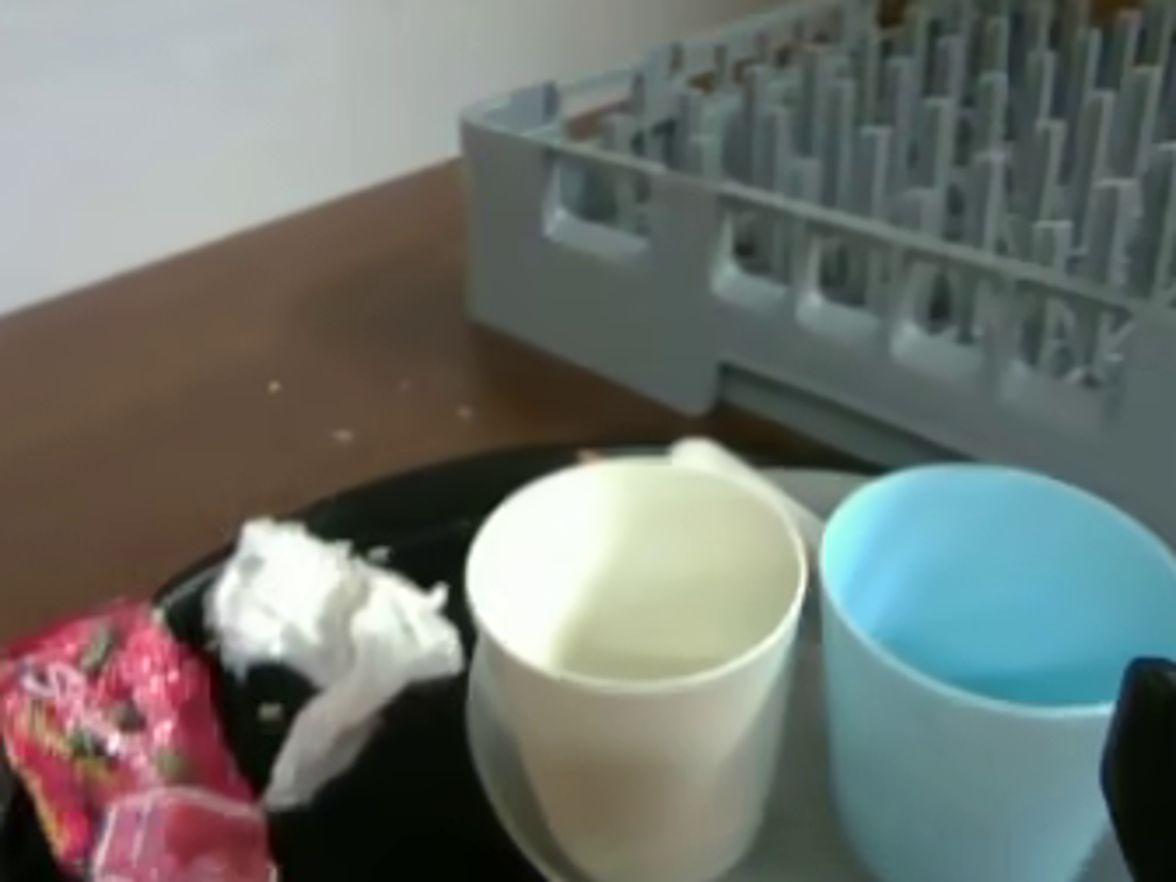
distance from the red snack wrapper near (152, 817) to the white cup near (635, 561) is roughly 14 cm
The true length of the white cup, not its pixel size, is 10 cm.
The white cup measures 6 cm across.
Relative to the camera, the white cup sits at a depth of 29 cm.
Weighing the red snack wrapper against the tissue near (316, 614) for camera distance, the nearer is the red snack wrapper.
